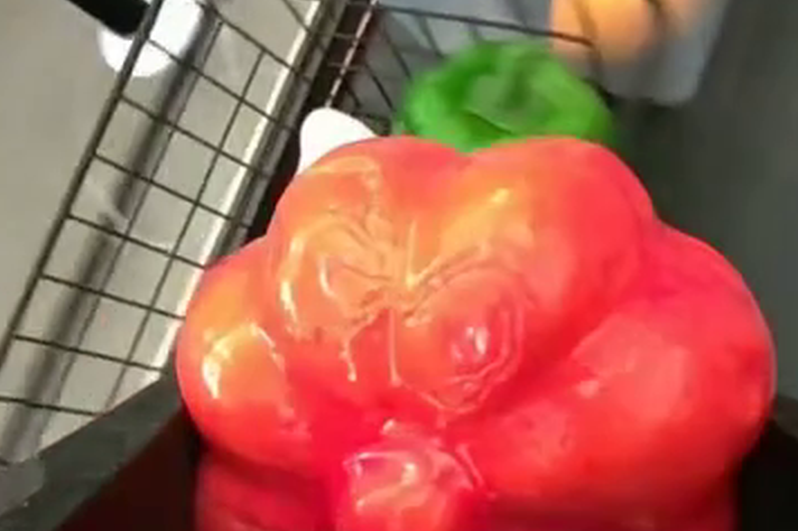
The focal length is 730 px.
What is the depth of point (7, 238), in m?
1.929
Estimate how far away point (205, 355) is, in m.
0.087
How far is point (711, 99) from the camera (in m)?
0.325
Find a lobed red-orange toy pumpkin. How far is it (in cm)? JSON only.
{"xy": [476, 366], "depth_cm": 7.5}
